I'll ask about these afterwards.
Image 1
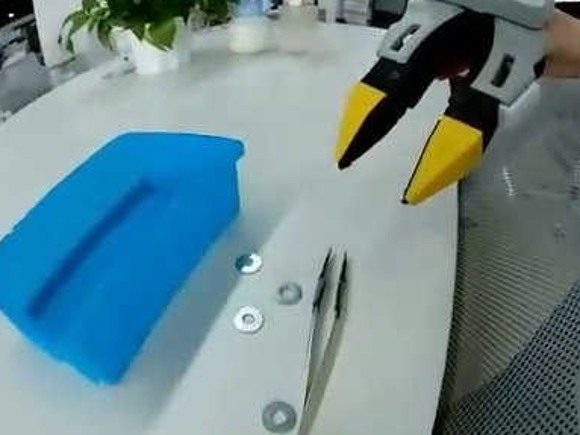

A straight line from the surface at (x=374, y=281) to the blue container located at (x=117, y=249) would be 0.180 meters long.
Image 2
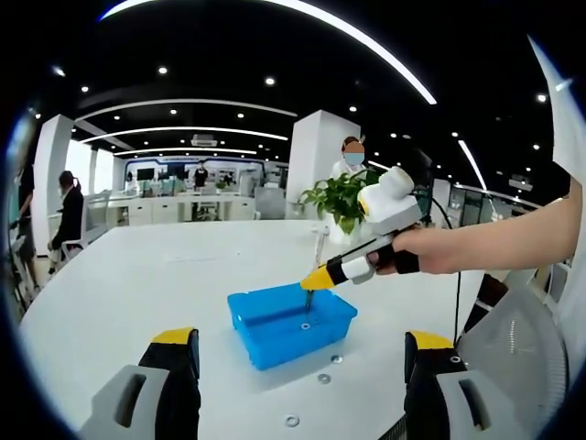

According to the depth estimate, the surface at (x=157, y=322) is 0.235 meters from the camera.
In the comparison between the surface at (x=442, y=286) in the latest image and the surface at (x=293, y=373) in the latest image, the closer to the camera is the surface at (x=293, y=373) in the latest image.
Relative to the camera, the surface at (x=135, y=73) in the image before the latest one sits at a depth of 0.686 meters.
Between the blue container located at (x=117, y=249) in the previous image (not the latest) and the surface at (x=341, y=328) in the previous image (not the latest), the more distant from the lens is the blue container located at (x=117, y=249) in the previous image (not the latest).
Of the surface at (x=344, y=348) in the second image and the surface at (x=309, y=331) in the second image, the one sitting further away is the surface at (x=344, y=348) in the second image.
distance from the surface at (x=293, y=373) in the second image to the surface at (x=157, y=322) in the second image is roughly 0.239 meters
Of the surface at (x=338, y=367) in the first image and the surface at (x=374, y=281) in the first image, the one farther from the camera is the surface at (x=374, y=281) in the first image.
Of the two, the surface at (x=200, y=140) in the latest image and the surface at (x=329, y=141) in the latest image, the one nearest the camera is the surface at (x=329, y=141) in the latest image.
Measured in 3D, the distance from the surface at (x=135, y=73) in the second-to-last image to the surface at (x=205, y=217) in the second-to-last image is 0.706 meters.
